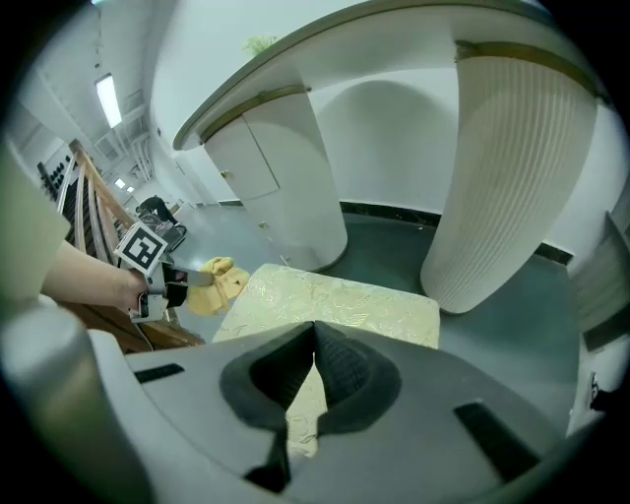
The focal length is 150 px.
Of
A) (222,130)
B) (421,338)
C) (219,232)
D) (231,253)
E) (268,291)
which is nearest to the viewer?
(421,338)

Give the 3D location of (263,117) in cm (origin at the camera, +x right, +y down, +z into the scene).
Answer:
(-12.8, -32.8, 28.6)

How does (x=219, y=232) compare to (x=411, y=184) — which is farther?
(x=219, y=232)

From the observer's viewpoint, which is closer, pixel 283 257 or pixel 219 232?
pixel 283 257

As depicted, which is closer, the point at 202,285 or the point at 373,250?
the point at 202,285

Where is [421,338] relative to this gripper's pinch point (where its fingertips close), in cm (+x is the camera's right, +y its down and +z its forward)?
(13.5, 5.3, 3.3)

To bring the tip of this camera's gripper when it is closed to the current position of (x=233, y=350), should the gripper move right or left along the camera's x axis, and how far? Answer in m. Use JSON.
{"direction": "left", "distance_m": 0.032}

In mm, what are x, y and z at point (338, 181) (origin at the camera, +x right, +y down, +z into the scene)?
(142, -416, 854)

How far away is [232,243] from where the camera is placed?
1368 mm

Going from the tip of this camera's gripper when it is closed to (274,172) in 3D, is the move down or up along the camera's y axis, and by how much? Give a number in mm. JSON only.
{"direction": "up", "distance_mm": 275}

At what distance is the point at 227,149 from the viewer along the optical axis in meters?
0.325

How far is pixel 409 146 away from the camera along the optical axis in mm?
505

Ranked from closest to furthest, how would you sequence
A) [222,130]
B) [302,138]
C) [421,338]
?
[421,338] < [222,130] < [302,138]

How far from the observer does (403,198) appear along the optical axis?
0.708 meters

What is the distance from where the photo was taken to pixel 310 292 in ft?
0.749

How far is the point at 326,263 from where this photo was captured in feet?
2.408

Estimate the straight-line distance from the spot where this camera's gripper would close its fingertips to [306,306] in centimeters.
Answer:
11.3

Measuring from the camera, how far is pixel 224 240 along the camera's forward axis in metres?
1.461

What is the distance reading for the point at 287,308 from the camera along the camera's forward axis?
0.222m

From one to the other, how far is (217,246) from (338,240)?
1.385 metres

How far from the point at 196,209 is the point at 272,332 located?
4.097 m

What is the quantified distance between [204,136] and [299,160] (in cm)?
29.9

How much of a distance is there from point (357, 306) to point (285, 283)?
12.9cm

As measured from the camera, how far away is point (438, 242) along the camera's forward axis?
385 mm

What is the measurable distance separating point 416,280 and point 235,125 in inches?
33.13

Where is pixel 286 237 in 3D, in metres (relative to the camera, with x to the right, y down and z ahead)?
(-0.111, -0.047, 0.580)

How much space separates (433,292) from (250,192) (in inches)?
28.53
